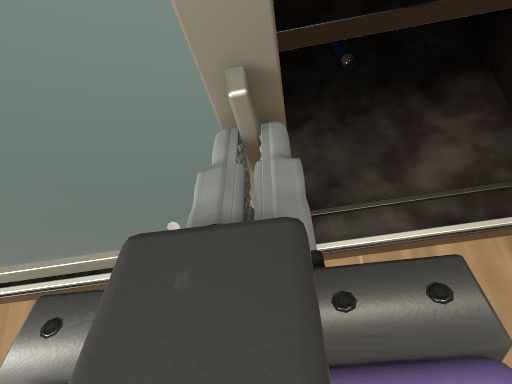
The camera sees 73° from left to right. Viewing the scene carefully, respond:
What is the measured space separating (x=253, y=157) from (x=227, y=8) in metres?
0.066

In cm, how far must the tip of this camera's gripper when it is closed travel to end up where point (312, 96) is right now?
26.9

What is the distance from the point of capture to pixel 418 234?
31.2cm

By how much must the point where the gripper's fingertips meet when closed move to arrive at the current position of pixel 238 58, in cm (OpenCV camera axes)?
(-0.6, -2.9, -3.5)

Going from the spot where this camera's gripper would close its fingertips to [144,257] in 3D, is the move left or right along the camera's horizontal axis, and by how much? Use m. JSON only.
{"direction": "left", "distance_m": 0.017}

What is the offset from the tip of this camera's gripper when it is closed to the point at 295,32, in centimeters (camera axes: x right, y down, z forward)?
(2.5, -8.1, 5.8)

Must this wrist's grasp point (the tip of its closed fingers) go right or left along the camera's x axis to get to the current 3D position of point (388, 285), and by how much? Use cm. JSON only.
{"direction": "right", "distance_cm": 2.6}

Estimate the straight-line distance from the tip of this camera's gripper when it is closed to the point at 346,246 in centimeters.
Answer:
19.4

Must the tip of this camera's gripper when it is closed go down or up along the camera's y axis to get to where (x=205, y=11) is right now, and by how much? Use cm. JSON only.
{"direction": "up", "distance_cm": 3.6}

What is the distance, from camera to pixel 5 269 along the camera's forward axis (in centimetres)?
32.7

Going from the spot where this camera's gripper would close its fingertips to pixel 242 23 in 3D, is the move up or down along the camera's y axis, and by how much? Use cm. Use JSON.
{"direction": "up", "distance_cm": 3.5}

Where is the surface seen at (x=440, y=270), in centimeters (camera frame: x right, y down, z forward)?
(3.7, 1.6, 6.9)

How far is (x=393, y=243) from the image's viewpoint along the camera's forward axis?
0.318 metres

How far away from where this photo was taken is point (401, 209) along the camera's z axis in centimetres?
33.0

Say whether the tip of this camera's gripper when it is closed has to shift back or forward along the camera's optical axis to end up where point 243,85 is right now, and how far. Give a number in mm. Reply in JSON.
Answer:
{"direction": "back", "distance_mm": 38}

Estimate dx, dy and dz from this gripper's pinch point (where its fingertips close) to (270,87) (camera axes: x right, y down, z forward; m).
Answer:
(0.006, -0.023, -0.020)

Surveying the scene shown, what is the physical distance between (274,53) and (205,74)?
0.086 ft

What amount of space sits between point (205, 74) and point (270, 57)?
0.025 meters

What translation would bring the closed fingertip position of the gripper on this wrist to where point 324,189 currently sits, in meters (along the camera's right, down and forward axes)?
(0.070, 0.016, 0.193)

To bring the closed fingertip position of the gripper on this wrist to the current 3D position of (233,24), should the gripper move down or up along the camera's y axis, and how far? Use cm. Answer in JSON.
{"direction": "up", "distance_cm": 3.5}
